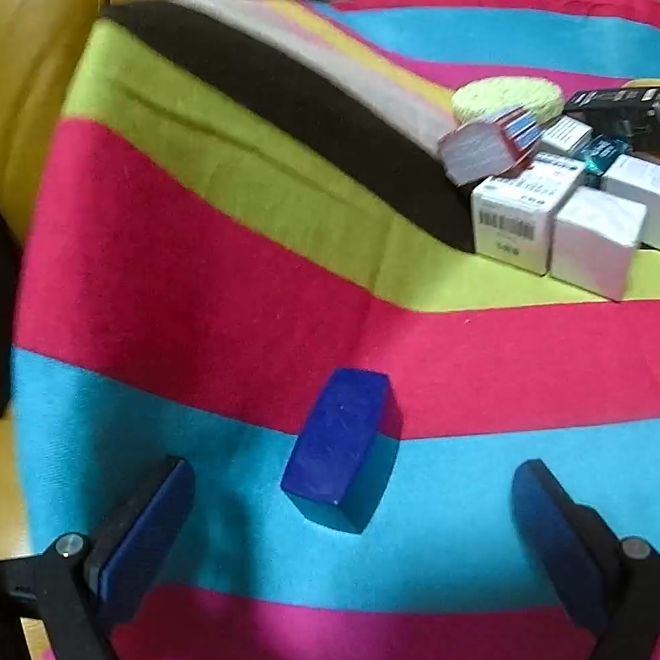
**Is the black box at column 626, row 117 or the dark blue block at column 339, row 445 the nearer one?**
dark blue block

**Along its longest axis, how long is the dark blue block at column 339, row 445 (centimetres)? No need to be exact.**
5

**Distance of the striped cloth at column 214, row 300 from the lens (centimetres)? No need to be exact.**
13

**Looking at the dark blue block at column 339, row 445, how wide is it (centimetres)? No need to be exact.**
3

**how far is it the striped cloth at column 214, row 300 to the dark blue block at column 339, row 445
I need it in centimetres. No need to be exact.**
6

